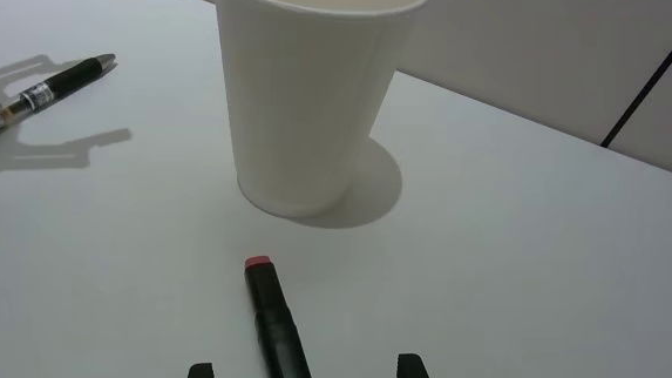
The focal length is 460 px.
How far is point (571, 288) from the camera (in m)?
0.254
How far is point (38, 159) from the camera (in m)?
0.267
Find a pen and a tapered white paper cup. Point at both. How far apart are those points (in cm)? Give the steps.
Pen: at (279, 330), depth ≈ 19.5 cm
Tapered white paper cup: at (313, 86), depth ≈ 18.7 cm
Gap in the image plane ≈ 10.1 cm
Depth gap = 19.5 - 18.7 = 0.8 cm
Total distance = √(gap in the image plane² + depth gap²) = √(10.1² + 0.8²) = 10.1 cm
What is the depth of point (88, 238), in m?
0.235
